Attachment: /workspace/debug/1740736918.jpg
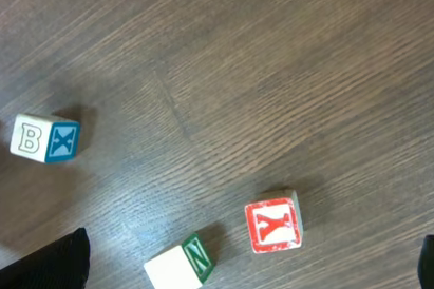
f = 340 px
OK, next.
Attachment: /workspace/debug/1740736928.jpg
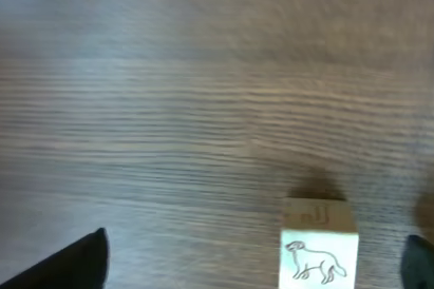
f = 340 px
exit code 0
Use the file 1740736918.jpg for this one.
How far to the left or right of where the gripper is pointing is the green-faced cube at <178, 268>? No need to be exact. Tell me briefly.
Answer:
Probably 48 mm left.
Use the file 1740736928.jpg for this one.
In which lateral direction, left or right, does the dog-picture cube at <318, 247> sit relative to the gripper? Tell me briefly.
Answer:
Hmm, right.
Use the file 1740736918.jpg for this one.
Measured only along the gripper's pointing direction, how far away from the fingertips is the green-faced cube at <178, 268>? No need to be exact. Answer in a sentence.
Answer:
I'd say 88 mm.
